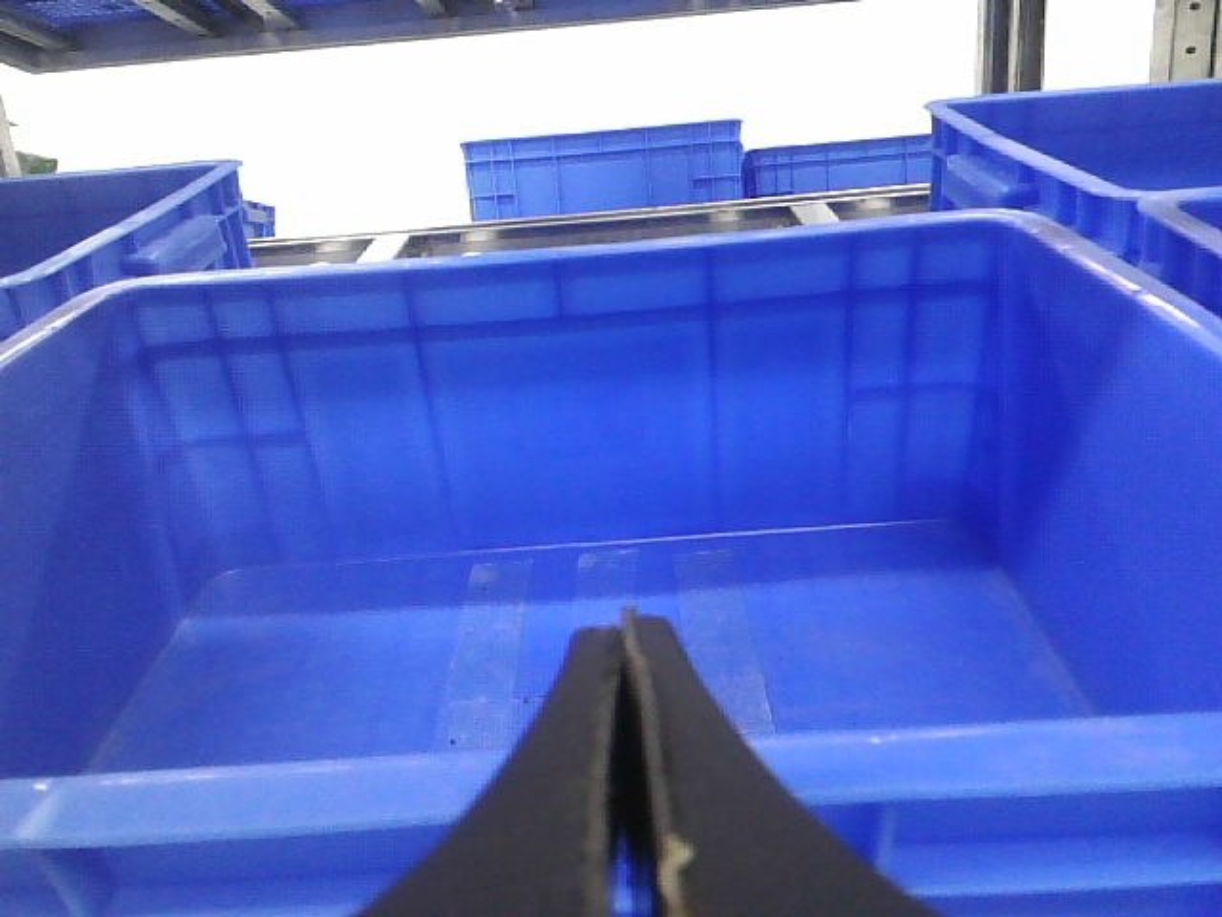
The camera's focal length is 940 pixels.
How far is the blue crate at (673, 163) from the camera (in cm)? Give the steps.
Real size ≈ 43.2 cm
Edges: (467, 182), (741, 159)
Apparent size = √((741 − 467)² + (182 − 159)²) = 275 px
Distance from the camera = focal length × real size ÷ apparent size = 940 × 43.2 ÷ 275 = 147.7 cm
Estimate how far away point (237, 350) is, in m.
0.45
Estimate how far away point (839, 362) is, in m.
0.45
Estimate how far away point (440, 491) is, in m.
0.48
